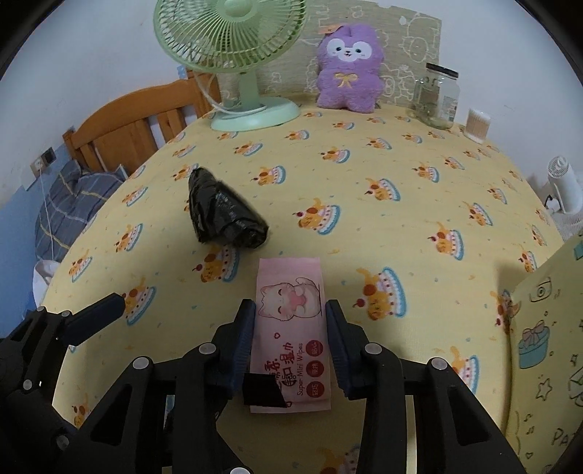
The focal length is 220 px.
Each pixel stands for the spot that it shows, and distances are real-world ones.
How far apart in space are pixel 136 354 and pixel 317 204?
18.9cm

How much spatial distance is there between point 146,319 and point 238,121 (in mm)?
333

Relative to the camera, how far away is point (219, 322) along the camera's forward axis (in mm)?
132

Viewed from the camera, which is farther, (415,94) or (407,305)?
(415,94)

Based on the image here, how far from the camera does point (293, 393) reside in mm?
96

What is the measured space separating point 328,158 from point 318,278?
17.3cm

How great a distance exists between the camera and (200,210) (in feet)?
0.447

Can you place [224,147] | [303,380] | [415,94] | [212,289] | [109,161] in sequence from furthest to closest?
[109,161]
[415,94]
[224,147]
[212,289]
[303,380]

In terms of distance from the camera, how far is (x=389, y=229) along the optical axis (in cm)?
17.1

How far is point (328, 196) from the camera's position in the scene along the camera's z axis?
7.92 inches

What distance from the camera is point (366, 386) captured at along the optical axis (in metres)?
0.063

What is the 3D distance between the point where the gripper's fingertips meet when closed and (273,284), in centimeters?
2.0

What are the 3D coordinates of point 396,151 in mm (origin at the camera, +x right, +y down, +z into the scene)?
(144, -133, 259)

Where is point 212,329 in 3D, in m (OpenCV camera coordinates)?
(-0.048, 0.050, 0.129)

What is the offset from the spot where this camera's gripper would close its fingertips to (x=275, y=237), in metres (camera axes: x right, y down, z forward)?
(-0.012, -0.046, 0.045)

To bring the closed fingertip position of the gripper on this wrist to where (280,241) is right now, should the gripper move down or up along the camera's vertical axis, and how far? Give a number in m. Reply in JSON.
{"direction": "up", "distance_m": 0.043}

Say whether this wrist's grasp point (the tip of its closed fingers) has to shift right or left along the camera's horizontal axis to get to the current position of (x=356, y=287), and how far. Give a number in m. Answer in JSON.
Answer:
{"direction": "right", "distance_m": 0.043}

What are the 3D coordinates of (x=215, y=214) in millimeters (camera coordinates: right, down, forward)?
(-46, -22, 133)

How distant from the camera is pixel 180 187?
23.3cm

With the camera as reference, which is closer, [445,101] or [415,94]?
[445,101]

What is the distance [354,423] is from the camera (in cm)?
8.8

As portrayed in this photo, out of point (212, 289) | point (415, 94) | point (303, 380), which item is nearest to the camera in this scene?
point (303, 380)

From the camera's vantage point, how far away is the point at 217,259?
6.43 inches

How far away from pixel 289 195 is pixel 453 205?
173 millimetres

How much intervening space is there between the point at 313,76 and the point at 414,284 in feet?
1.727

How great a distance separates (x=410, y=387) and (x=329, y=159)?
0.240 m
